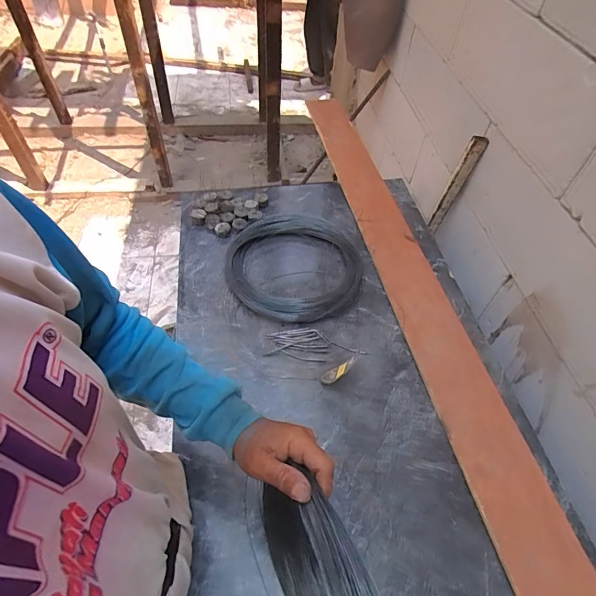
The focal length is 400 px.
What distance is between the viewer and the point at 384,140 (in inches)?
61.28

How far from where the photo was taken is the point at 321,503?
357mm

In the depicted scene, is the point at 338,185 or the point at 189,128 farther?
the point at 189,128

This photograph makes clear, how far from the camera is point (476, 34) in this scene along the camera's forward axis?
96.2cm

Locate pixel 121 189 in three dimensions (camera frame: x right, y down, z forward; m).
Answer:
(-0.905, -0.558, 2.051)

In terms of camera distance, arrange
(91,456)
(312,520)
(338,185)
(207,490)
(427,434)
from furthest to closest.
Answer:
1. (338,185)
2. (427,434)
3. (207,490)
4. (312,520)
5. (91,456)

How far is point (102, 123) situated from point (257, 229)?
1.895 meters

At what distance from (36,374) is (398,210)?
36.35 inches

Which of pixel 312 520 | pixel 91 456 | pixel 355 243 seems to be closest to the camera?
pixel 91 456

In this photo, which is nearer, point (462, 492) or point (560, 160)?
point (462, 492)

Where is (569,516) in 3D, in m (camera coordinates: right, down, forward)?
(0.415, 0.334, 0.611)

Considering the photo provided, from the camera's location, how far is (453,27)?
105.3 cm

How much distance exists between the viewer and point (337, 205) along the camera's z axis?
1031 millimetres

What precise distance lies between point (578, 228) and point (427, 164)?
2.022 feet

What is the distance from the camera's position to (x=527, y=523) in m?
0.589

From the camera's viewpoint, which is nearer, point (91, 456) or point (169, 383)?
point (91, 456)

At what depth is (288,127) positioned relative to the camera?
2437 millimetres

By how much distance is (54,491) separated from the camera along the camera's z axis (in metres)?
0.245

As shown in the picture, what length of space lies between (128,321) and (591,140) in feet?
2.572

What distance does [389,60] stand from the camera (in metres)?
1.431

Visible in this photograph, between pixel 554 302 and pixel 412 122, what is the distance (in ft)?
2.690

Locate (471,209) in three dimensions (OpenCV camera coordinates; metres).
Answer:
(0.441, -0.224, 1.015)

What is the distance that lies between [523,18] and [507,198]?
1.146 ft
